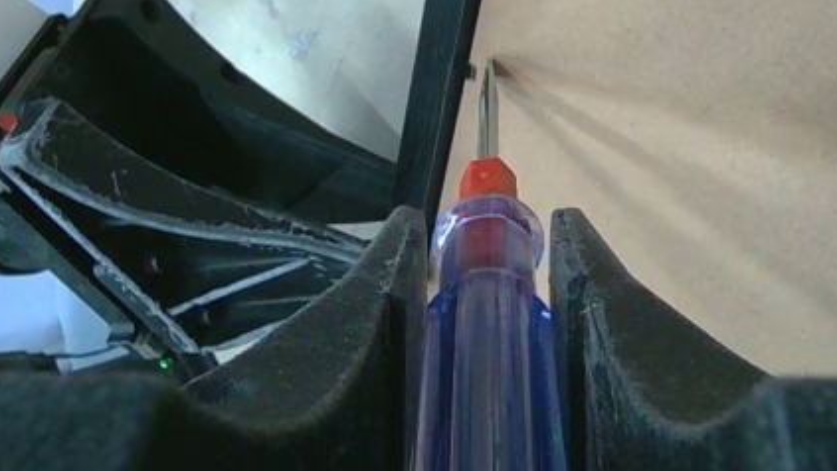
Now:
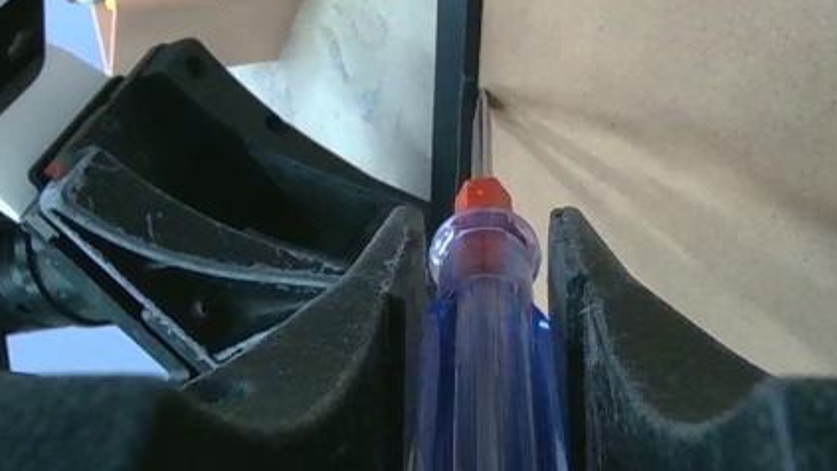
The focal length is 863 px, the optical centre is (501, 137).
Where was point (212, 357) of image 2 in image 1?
[166, 312]
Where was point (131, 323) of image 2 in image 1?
[77, 278]
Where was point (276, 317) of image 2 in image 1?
[234, 274]
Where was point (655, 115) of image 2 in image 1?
[684, 123]
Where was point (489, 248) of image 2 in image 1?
moved
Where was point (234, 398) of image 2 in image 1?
on the gripper
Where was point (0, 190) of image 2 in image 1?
out of view
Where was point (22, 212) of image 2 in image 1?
out of view
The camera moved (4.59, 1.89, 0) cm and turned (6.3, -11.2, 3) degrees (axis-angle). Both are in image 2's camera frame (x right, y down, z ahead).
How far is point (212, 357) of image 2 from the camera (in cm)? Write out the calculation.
Match in image 1: (166, 312)
Lens distortion: small
Corrected for the turn = (166, 312) rotated by (-6.3, 11.2, -3) degrees = (354, 414)
Disparity in x = 354 - 212 = 142 px
Pixels from centre = 354 - 501 = -147 px
Depth = (focal length · move right - pixels from centre · move ahead) / disparity = (863 · 4.59 - (-147) · 0) / 142 = (3961.17 - 0) / 142 = 3961.17 / 142 = 27.9 cm
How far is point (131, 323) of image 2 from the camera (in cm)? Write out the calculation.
Match in image 1: (77, 278)
Lens distortion: small
Corrected for the turn = (77, 278) rotated by (-6.3, 11.2, -3) degrees = (273, 381)
Disparity in x = 273 - 131 = 142 px
Pixels from centre = 273 - 501 = -228 px
Depth = (focal length · move right - pixels from centre · move ahead) / disparity = (863 · 4.59 - (-228) · 0) / 142 = (3961.17 - 0) / 142 = 3961.17 / 142 = 27.9 cm
